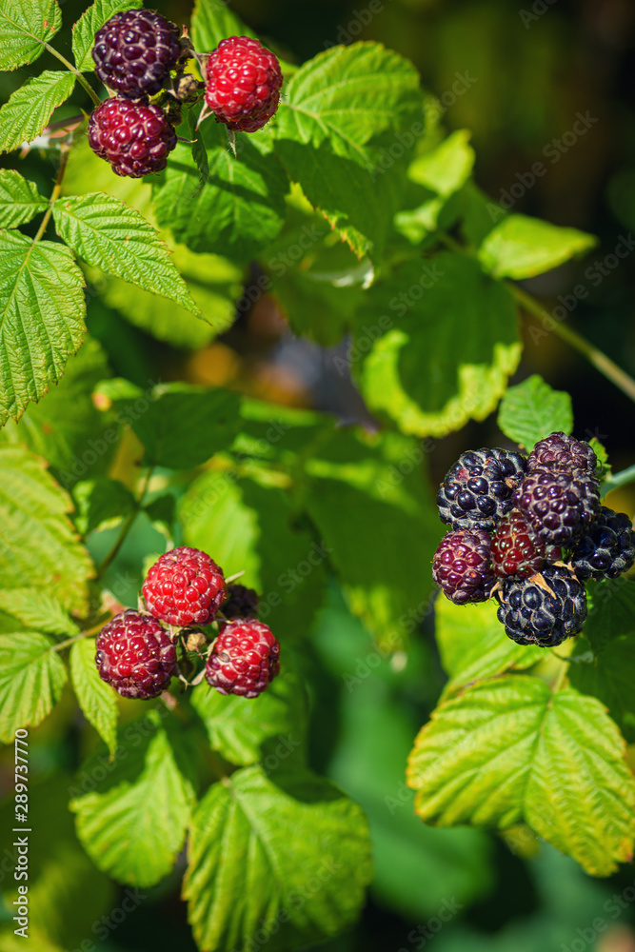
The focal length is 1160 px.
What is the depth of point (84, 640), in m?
0.186
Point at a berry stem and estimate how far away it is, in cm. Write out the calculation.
Pixel: (126, 525)
Opposite edges: (100, 578), (153, 466)
Size in the image = sqrt((153 - 100)^2 + (578 - 466)^2) = 124 px
Actual size: about 2.1 cm
Depth = focal length * actual size / size in the image = 1160 * 2.1 / 124 = 19.6 cm
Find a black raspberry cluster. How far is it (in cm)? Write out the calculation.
Pixel: (149, 74)
Opposite edges: (92, 112), (279, 69)
Size in the image = sqrt((279 - 92)^2 + (112 - 69)^2) = 192 px
Actual size: about 2.6 cm
Depth = focal length * actual size / size in the image = 1160 * 2.6 / 192 = 15.7 cm
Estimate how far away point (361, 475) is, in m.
0.252
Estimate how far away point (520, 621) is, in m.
0.162
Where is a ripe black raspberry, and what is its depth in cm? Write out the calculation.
Pixel: (243, 84)
Opposite edges: (238, 36), (248, 131)
Size in the image = sqrt((248 - 238)^2 + (131 - 36)^2) = 96 px
Actual size: about 1.3 cm
Depth = focal length * actual size / size in the image = 1160 * 1.3 / 96 = 15.7 cm
